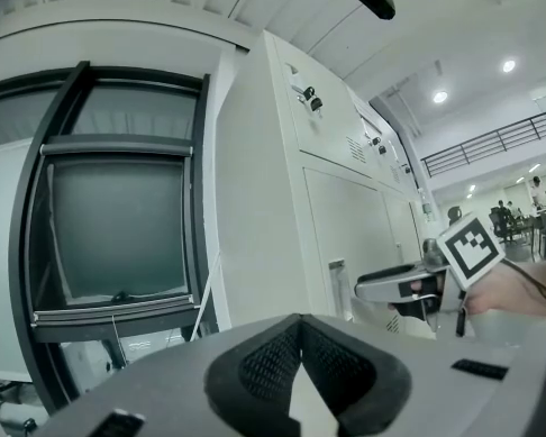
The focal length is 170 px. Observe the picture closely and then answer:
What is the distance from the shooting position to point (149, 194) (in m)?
0.835

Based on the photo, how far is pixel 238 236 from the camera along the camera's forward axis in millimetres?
394

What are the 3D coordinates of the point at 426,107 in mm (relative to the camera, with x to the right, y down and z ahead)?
(4714, -3730, 3649)

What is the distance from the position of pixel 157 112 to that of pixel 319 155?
1.259 meters

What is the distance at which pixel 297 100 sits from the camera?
0.990 ft

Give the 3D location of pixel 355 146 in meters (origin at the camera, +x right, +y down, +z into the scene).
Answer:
(0.205, -0.187, 0.387)

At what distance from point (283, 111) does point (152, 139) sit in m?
0.864

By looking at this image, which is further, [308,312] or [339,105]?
[339,105]

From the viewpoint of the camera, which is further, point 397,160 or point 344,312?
point 397,160

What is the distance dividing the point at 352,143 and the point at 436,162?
22.367 feet

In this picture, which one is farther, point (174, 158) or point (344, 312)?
point (174, 158)

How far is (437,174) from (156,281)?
7.299 metres

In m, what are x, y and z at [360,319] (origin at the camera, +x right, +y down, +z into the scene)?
(0.142, 0.168, 0.229)

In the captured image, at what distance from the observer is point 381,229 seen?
345 mm

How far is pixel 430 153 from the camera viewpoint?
14.191 feet

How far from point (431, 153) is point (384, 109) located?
8.398 ft

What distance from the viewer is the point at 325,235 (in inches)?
9.36

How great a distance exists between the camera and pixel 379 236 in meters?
0.332

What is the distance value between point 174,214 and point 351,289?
93.9cm

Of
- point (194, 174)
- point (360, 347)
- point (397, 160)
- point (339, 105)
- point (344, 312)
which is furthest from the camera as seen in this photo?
point (194, 174)

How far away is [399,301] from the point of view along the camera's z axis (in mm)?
165

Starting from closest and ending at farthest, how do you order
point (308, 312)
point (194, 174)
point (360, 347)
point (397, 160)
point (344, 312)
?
point (360, 347)
point (308, 312)
point (344, 312)
point (397, 160)
point (194, 174)

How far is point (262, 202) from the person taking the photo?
0.295 m
